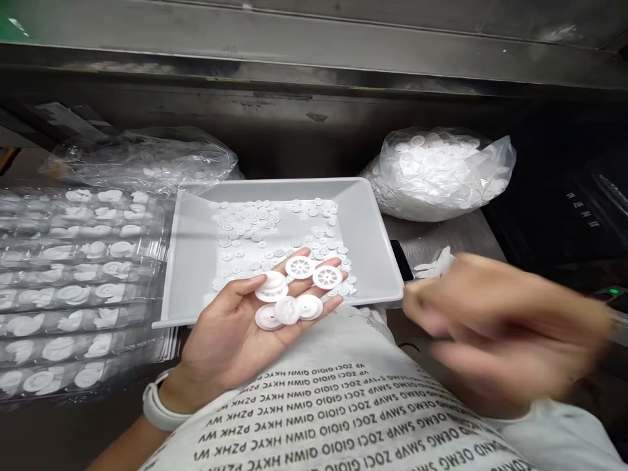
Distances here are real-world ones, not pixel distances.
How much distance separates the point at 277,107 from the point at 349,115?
0.577ft

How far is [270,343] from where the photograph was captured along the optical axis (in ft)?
0.57

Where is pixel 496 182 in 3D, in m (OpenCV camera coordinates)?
(0.364, -0.141, 0.411)

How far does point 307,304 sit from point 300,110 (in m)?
0.52

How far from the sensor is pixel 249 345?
0.556 feet

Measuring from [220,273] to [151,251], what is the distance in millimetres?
149

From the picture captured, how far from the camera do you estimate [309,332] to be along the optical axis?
0.23 meters

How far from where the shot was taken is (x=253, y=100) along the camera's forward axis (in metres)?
0.43

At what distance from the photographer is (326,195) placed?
24.35 inches

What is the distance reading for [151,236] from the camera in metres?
0.42

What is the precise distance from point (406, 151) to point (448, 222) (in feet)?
1.18

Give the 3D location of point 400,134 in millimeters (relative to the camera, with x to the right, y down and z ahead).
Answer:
(189, -293, 453)

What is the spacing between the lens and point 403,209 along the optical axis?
1.720 ft

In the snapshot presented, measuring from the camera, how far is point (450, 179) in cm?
39.3

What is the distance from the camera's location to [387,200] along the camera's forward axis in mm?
537

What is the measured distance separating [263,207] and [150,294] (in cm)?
35.3

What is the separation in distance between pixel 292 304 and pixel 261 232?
1.330ft

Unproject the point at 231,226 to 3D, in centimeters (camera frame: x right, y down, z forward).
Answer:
(-21.3, -3.0, 54.8)
